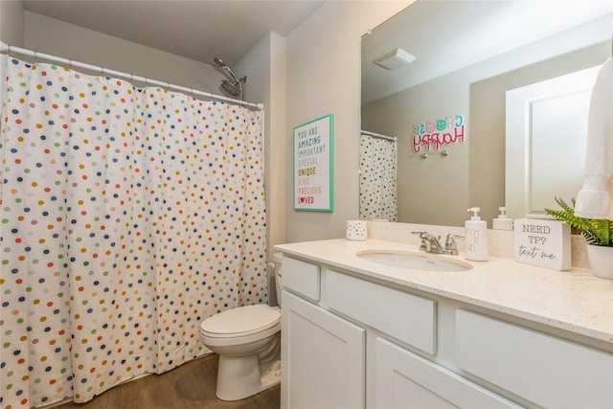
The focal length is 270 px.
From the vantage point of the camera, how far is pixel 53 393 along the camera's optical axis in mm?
1493

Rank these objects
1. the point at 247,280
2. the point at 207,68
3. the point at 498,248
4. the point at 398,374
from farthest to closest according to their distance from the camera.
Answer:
the point at 207,68
the point at 247,280
the point at 498,248
the point at 398,374

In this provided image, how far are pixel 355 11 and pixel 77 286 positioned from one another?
2.26 meters

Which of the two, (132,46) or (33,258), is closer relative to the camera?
(33,258)

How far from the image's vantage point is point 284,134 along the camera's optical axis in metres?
2.23

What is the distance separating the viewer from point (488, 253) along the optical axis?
1035 millimetres

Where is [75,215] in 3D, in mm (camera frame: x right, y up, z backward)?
(-1293, -59, -1529)

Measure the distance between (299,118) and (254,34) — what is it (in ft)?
2.66

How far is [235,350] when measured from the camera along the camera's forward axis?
1.49 metres

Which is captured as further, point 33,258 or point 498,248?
point 33,258

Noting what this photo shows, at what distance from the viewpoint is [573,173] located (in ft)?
2.91

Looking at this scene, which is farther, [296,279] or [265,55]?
[265,55]

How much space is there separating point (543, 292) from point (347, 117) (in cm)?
130

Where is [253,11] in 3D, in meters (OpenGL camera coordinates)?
(-0.37, 1.35, -1.92)

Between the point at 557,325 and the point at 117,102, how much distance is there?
84.9 inches

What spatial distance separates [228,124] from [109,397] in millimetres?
1862

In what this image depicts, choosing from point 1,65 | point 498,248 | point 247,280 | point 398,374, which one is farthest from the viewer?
point 247,280

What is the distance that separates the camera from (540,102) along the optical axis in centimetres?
95

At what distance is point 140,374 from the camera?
1.75 meters

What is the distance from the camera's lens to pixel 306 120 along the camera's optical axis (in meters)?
1.99

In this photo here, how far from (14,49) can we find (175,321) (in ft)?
5.72

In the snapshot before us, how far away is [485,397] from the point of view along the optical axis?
2.04 feet

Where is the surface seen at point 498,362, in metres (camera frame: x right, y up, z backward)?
(0.42, -0.35, -0.60)
